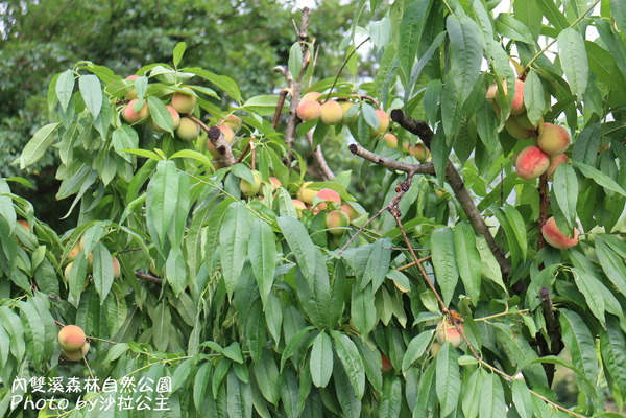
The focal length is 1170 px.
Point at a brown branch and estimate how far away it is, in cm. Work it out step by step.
Position in the image: (456, 188)
Endpoints: (398, 109), (521, 291)
Apparent span = √((521 − 398)² + (291 − 109)²) = 220 px
Actual span ≈ 33.4 cm
Depth = focal length × actual span / apparent span = 1170 × 33.4 / 220 = 177.6 cm
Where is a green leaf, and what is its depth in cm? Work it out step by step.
Position in the image: (234, 244)
Endpoints: (229, 294), (238, 202)
Apparent span = √((238 − 229)² + (294 − 202)²) = 92 px
Actual span ≈ 12.6 cm
Depth = focal length × actual span / apparent span = 1170 × 12.6 / 92 = 160.2 cm
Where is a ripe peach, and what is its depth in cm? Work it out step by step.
Position in the image: (557, 235)
Endpoints: (543, 226), (574, 246)
Apparent span = √((574 − 543)² + (246 − 226)²) = 37 px
Actual span ≈ 5.6 cm
Depth = focal length × actual span / apparent span = 1170 × 5.6 / 37 = 177.1 cm
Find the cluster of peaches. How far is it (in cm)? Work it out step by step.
Position in the image: (536, 153)
Endpoints: (515, 79), (570, 247)
Apparent span = √((570 − 515)² + (247 − 79)²) = 177 px
Actual span ≈ 25.9 cm
Depth = focal length × actual span / apparent span = 1170 × 25.9 / 177 = 171.2 cm
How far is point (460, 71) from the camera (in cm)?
152.1
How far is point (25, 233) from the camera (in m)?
2.041
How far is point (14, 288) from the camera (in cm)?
204.3
